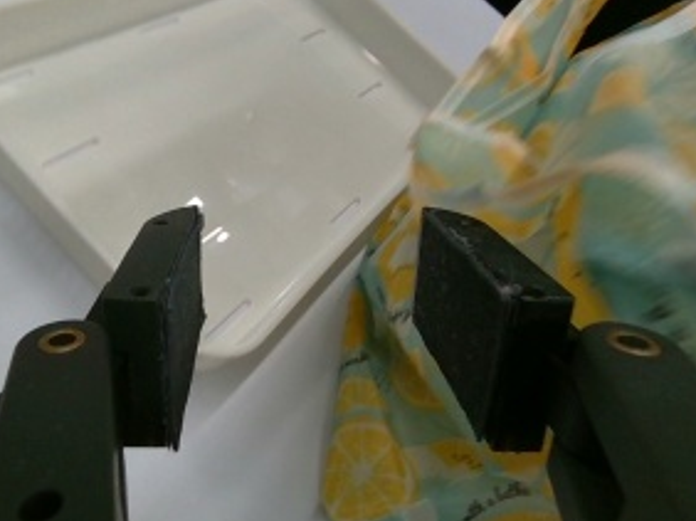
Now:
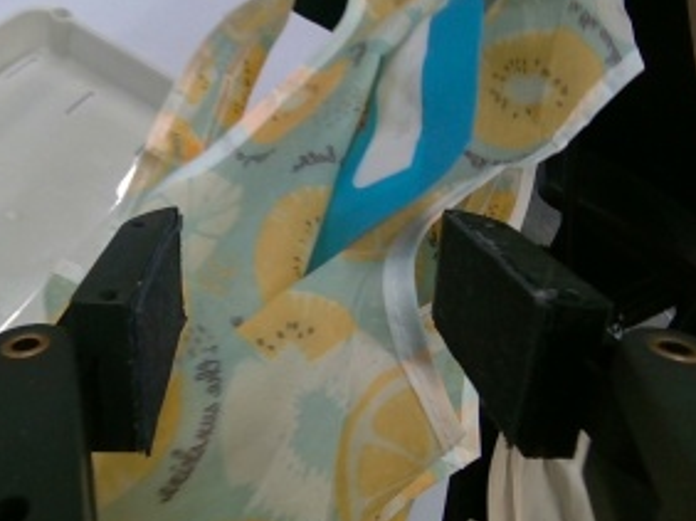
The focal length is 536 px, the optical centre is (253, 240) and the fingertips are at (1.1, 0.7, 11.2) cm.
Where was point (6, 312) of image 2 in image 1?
[236, 197]
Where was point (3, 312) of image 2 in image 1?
[234, 197]
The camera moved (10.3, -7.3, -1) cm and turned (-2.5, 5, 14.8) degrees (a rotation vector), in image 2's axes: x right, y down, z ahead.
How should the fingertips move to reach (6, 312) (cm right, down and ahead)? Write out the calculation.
In image 1: (236, 197)
Lens distortion: small
Corrected for the turn = (236, 197) rotated by (2.5, -5, -14.8) degrees = (176, 185)
Shift in x = 176 - 6 = 170 px
Pixels from centre = 176 - 253 = -77 px
Depth = (focal length * move right - pixels from centre * move ahead) / shift = (536 * 10.3 - (-77) * (-1)) / 170 = (5520.8 - 77) / 170 = 5443.8 / 170 = 32.0 cm
Right of the camera ~ -14.9 cm
Down from the camera ~ 4.3 cm
From the fingertips = (right, down, depth) - fingertips = (-14.9, 4.3, 32.0) - (1.1, 0.7, 11.2) = (-16.0, 3.6, 20.8) cm
Would the fingertips close on that exact spot? no
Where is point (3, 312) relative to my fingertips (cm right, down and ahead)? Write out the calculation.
In image 1: (234, 197)
Lens distortion: small
Corrected for the turn = (234, 197) rotated by (2.5, -5, -14.8) degrees = (174, 186)
Shift in x = 174 - 3 = 171 px
Pixels from centre = 174 - 253 = -79 px
Depth = (focal length * move right - pixels from centre * move ahead) / shift = (536 * 10.3 - (-79) * (-1)) / 171 = (5520.8 - 79) / 171 = 5441.8 / 171 = 31.8 cm
Right of the camera = (x - centre x) * depth / focal length = (3 - 253) * 31.8 / 536 = -14.8 cm
Down from the camera = (y - centre y) * depth / focal length = (312 - 240) * 31.8 / 536 = 4.3 cm
From the fingertips = (right, down, depth) - fingertips = (-14.8, 4.3, 31.8) - (1.1, 0.7, 11.2) = (-15.9, 3.6, 20.6) cm
Would the fingertips close on that exact spot? no
